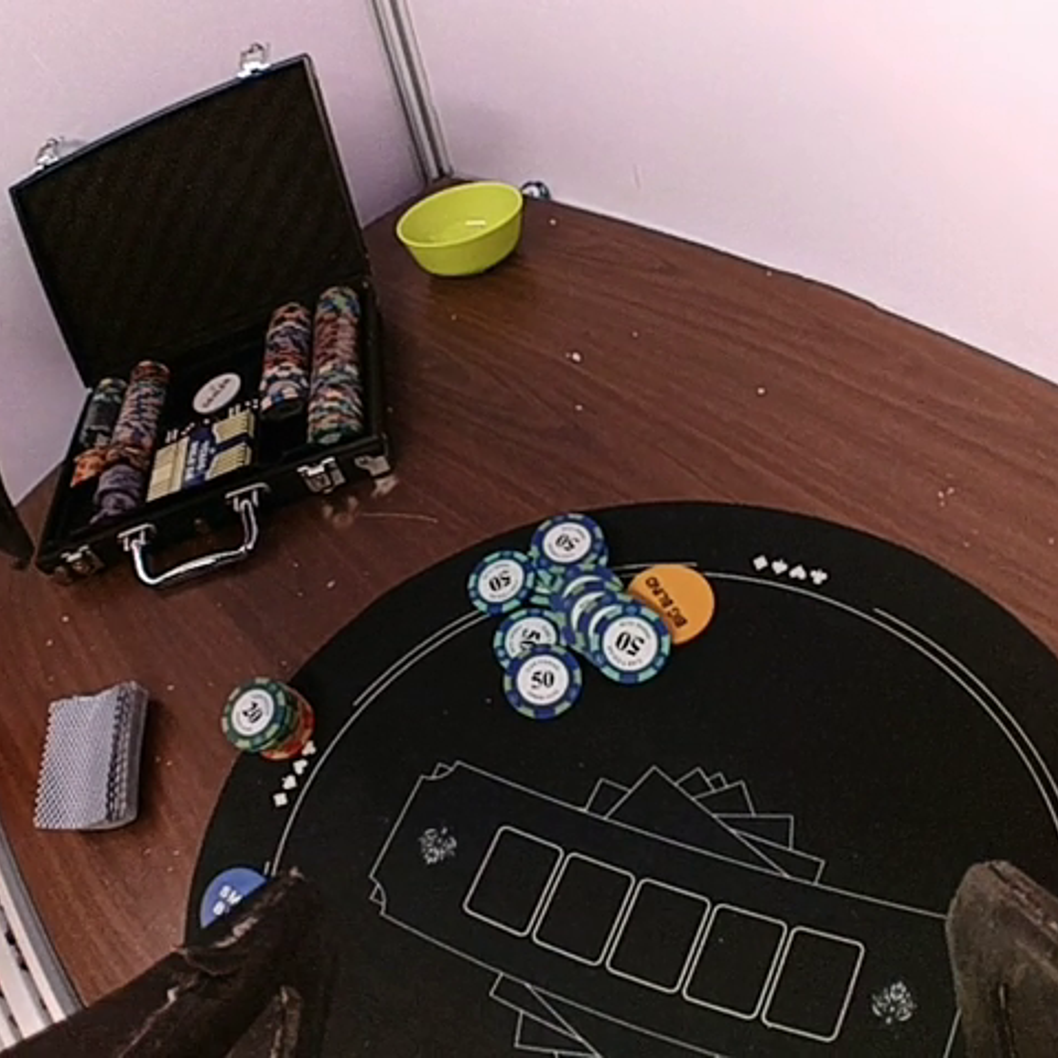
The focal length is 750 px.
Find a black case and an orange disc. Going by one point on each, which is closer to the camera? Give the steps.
Black case: at (201, 219), depth: about 53.0 cm
Orange disc: at (671, 589), depth: about 39.7 cm
Comparison: 39.7 < 53.0
Closer: orange disc
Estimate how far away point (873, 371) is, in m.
0.493
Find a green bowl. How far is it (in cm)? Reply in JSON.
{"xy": [450, 221], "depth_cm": 64.7}
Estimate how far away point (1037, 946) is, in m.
0.070
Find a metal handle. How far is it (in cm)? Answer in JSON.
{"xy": [137, 538], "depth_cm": 44.5}
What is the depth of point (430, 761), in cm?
35.4
